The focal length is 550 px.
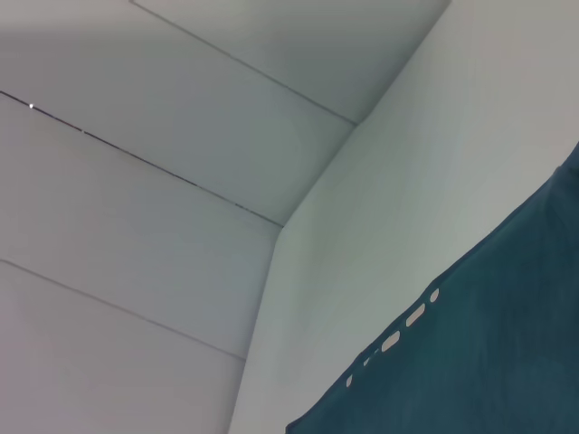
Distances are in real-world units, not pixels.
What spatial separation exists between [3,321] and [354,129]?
2.548 feet

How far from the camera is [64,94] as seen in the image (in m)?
1.24

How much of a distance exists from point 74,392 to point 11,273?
0.27 meters

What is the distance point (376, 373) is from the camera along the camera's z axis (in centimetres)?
59.2

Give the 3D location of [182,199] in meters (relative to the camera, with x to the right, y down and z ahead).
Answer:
(-0.277, -0.048, 1.343)

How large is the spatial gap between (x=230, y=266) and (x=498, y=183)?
2.824 ft

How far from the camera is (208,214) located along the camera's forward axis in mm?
1358

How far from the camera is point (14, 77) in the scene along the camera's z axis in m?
1.23

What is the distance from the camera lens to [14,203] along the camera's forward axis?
1160 mm

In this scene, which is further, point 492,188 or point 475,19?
point 475,19

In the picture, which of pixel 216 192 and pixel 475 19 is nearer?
pixel 475 19

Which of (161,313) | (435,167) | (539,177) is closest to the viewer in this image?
(539,177)

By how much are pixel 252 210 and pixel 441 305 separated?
925 mm

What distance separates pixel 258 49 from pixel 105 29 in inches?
12.30

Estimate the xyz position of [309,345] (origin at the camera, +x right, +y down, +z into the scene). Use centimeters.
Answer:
(2.2, 19.2, 83.0)

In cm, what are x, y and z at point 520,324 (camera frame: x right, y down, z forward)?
(16.9, 7.9, 41.3)

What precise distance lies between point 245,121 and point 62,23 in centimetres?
41.1

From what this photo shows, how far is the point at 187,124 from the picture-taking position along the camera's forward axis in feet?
4.07

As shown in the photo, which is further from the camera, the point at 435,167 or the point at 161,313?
the point at 161,313

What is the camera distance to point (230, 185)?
4.471 feet

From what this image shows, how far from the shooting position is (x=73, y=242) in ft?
3.82

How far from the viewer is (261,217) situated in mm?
1425

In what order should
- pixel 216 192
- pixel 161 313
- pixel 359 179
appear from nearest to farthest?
pixel 359 179 → pixel 161 313 → pixel 216 192
